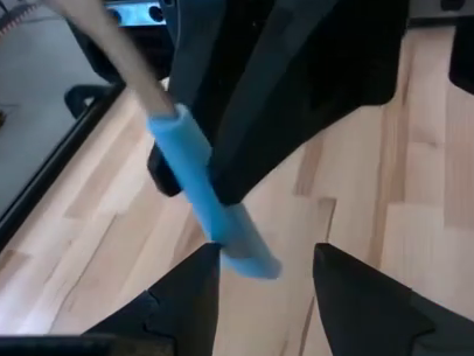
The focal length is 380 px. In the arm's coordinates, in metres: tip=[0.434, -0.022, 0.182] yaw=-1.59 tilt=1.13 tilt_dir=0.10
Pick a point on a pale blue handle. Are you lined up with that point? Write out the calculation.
Pale blue handle: pixel (206, 195)
Spot straight below the gripper: (268, 258)
Error right in the image ≈ -0.009 m
Error up in the image ≈ 0.001 m
Image right, in the arm's axes = (cos(yaw), sin(yaw)) = (cos(-1.59), sin(-1.59)) = (-0.019, -1.000)
Image up, in the arm's axes = (-sin(yaw), cos(yaw)) = (1.000, -0.019)
Move = error right × image right + error up × image up = -0.009 × (-0.019, -1.000) + 0.001 × (1.000, -0.019) = (0.001, 0.009) m
Goal = tip + move = (0.434, -0.022) + (0.001, 0.009) = (0.435, -0.013) m
Distance to move = √(0.001² + 0.009²) = 0.009 m
Lined up (within 0.02 m)? 0.009 < 0.02, so yes
